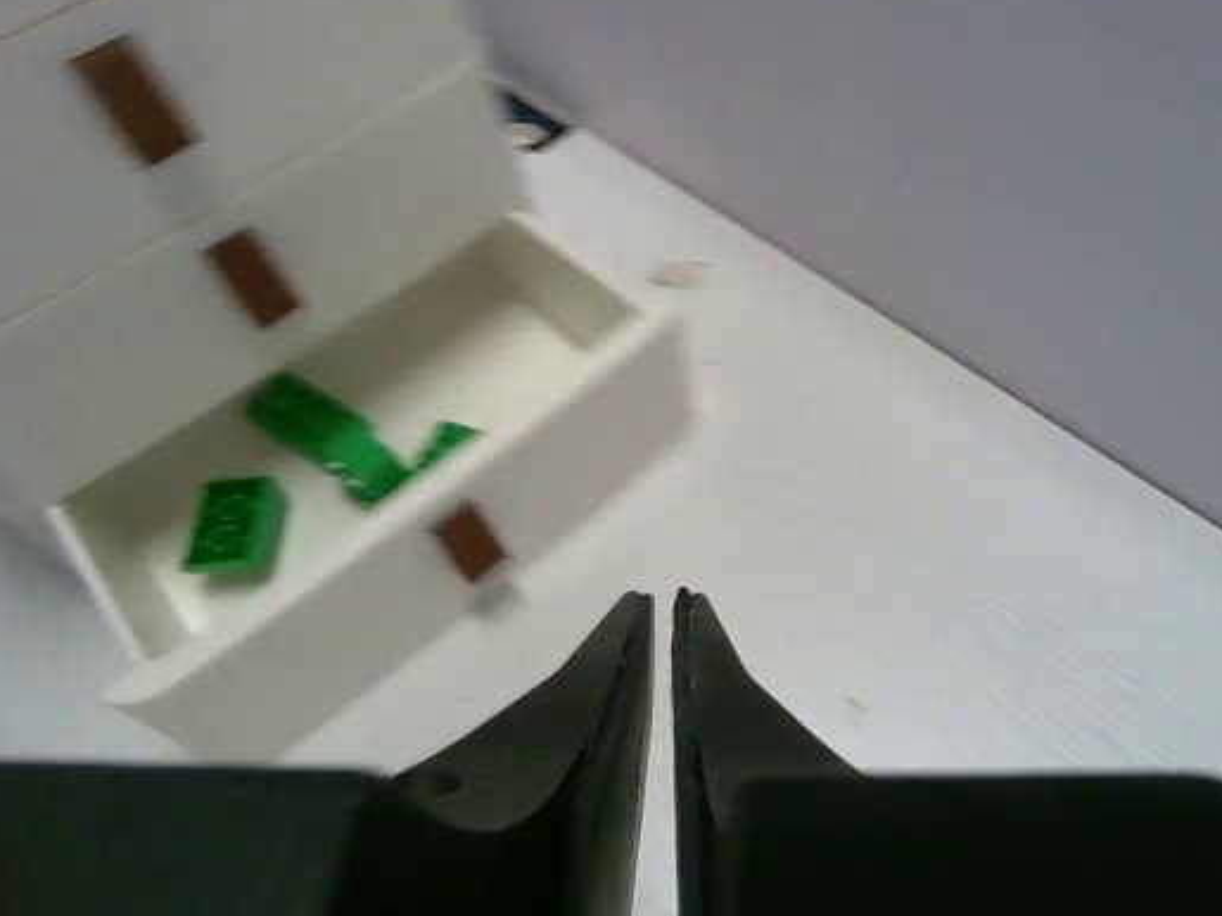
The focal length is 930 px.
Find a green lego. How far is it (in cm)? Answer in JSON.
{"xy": [240, 516], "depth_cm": 40.7}
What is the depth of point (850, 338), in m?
0.47
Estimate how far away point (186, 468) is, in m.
0.46
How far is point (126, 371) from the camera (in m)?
0.34
